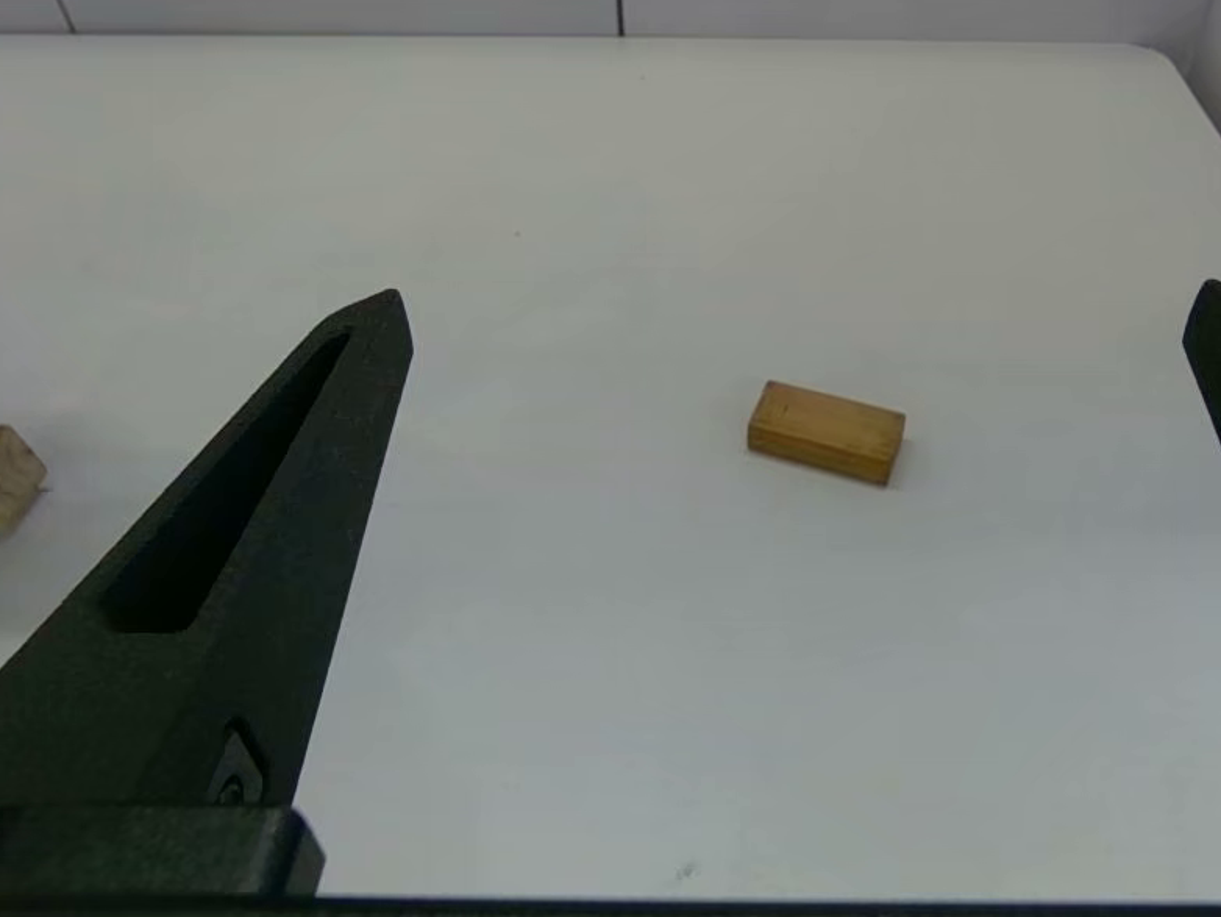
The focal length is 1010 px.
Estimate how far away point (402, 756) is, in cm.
29.7
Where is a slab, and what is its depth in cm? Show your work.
Pixel: (826, 433)
Edges: (752, 412), (898, 451)
Span in pixels = sqrt((898 - 752)^2 + (451 - 412)^2) = 151 px
Actual span ≈ 5.6 cm
Depth = focal length * actual span / span in pixels = 1010 * 5.6 / 151 = 37.5 cm
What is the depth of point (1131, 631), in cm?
32.5
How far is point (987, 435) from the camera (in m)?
0.39
